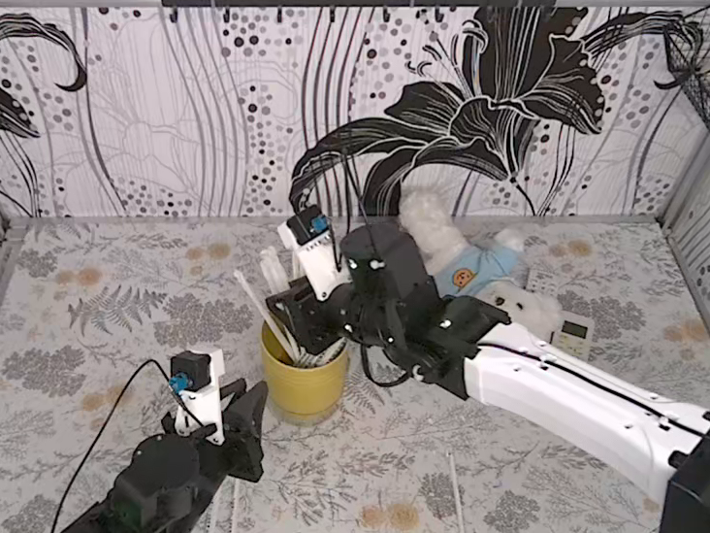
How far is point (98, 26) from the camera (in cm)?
100.1
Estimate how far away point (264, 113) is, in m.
1.115
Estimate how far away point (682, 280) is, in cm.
118.1
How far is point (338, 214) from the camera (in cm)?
127.5
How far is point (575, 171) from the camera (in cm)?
121.0
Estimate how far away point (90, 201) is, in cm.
124.4
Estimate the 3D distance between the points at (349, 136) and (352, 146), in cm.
2.5
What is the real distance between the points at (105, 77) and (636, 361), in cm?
90.0
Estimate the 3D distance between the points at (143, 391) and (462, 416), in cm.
45.8
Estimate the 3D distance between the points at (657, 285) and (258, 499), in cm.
72.8
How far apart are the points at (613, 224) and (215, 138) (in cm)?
70.6
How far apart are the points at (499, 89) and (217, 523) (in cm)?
75.3
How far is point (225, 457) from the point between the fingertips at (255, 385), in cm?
11.2
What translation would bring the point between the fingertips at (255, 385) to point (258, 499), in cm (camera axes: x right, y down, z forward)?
-0.4, 16.6, 13.2
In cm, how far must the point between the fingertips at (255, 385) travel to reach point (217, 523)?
22.6
